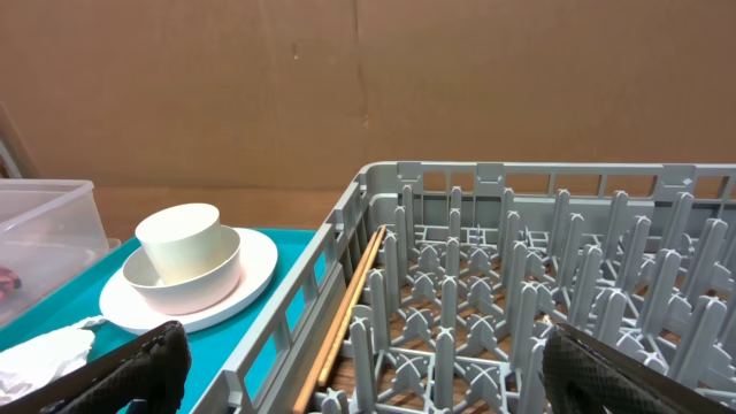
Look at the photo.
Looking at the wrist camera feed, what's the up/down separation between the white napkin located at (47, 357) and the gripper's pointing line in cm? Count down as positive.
+17.9

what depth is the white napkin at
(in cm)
31.7

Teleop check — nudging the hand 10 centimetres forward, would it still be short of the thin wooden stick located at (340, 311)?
Yes.

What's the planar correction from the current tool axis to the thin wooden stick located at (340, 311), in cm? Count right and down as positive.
[-2.3, +15.5]

